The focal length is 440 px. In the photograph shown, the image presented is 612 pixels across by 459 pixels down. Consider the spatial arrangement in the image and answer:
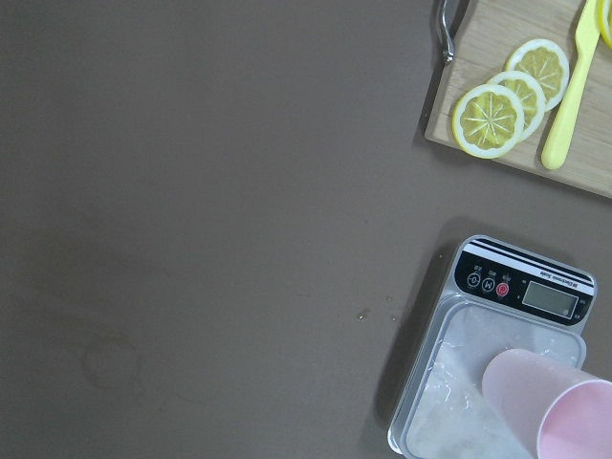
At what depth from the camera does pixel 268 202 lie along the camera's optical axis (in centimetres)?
35.7

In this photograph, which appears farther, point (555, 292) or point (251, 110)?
point (555, 292)

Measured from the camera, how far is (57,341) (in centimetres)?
34.5

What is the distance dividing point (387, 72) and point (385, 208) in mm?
110

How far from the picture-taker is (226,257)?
35.8 centimetres

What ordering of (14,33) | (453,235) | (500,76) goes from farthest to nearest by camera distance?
1. (453,235)
2. (500,76)
3. (14,33)

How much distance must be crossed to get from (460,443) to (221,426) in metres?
0.204

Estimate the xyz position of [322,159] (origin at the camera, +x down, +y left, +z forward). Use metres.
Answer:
(-0.059, -0.013, 0.359)

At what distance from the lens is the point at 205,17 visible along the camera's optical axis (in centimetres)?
32.7

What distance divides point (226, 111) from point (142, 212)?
0.101 metres

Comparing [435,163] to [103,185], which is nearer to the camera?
[103,185]

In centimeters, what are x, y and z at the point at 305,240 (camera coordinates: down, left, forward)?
(0.7, 0.1, 36.7)

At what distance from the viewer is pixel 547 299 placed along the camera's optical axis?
0.391 meters

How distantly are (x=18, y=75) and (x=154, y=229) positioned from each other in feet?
0.465

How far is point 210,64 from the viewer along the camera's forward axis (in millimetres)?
333

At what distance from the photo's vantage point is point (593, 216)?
412 mm

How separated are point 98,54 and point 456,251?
31.4cm

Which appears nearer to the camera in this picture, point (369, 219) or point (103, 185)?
point (103, 185)

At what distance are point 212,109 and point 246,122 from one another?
2.7 cm

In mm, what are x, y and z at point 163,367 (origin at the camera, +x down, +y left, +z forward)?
(111, 117, 363)

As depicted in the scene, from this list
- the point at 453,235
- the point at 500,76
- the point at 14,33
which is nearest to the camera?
the point at 14,33

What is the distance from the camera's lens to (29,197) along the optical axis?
1.067ft

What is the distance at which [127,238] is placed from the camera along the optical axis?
34.2cm
